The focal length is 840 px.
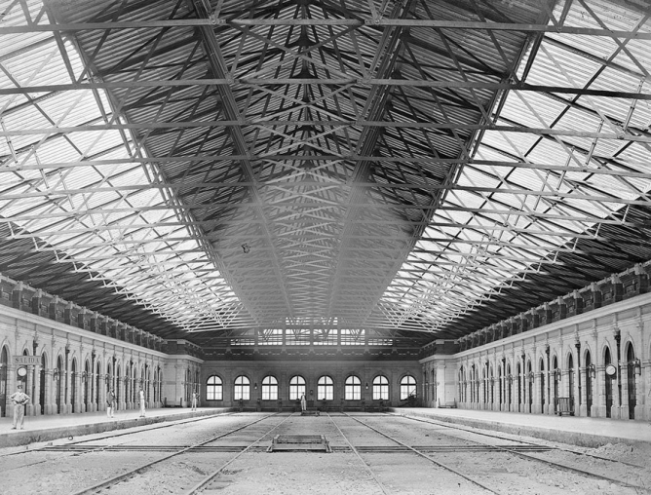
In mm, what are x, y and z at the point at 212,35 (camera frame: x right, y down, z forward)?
(-2965, -5584, 22016)

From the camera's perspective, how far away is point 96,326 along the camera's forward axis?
58.6m

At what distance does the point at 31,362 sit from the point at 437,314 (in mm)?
42979

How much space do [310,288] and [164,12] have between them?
42032 mm

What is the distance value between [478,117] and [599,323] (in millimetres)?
20738

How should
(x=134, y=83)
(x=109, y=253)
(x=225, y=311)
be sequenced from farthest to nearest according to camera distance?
(x=225, y=311), (x=109, y=253), (x=134, y=83)

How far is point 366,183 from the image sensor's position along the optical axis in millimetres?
28203

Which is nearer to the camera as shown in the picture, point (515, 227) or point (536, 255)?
point (515, 227)

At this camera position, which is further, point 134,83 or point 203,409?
point 203,409

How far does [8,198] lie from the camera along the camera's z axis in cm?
2700

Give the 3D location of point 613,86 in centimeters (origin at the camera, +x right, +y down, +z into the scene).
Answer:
(755, -423, 2191)

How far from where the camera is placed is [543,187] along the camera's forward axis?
28609 mm

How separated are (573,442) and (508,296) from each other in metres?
27.8

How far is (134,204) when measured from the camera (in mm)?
35312

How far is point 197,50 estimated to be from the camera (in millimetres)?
23656

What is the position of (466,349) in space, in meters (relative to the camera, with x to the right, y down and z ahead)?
(13.41, 9.70, 79.56)

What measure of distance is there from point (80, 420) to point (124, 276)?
989cm

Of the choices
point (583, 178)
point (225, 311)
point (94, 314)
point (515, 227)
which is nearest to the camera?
point (583, 178)

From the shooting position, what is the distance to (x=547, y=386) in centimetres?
5328

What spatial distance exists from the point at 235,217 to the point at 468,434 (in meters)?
16.0

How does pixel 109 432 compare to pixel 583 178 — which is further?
pixel 109 432

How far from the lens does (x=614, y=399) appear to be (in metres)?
40.8

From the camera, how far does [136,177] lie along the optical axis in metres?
32.2
